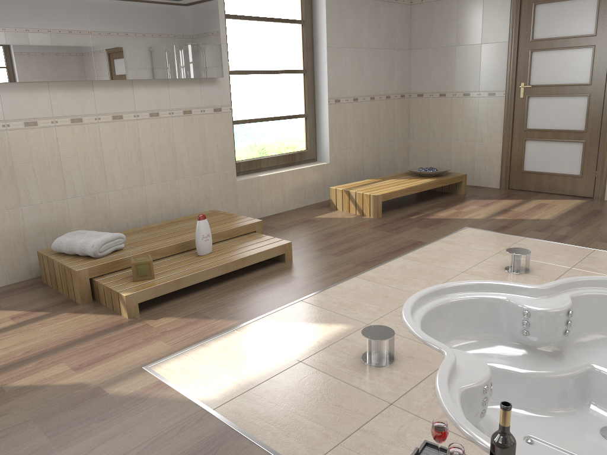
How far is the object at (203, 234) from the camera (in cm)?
351.6
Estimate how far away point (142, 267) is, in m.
3.08
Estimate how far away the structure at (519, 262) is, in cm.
340.3
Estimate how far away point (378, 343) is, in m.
2.31
